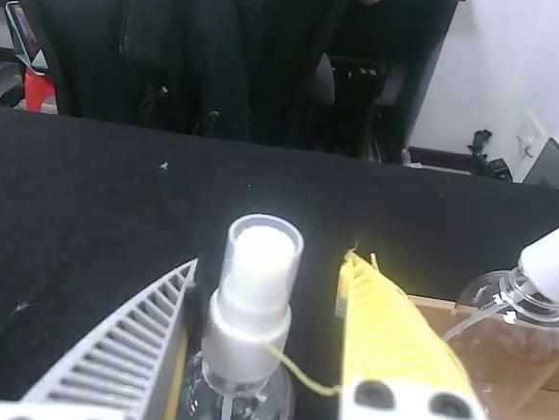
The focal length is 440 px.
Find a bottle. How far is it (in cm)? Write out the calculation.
Location: (509, 335)
Edge pixels: (497, 271), (558, 367)
Size in pixels = sqrt((558 - 497)**2 + (367 - 271)**2) = 114 px
True size ~ 4.2 cm
Depth = focal length * true size / size in pixels = 440 * 4.2 / 114 = 16.2 cm
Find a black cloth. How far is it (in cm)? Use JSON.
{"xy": [74, 211], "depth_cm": 33.7}
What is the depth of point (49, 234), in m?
0.314
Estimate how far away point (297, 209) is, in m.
0.370
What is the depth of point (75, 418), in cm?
6.9
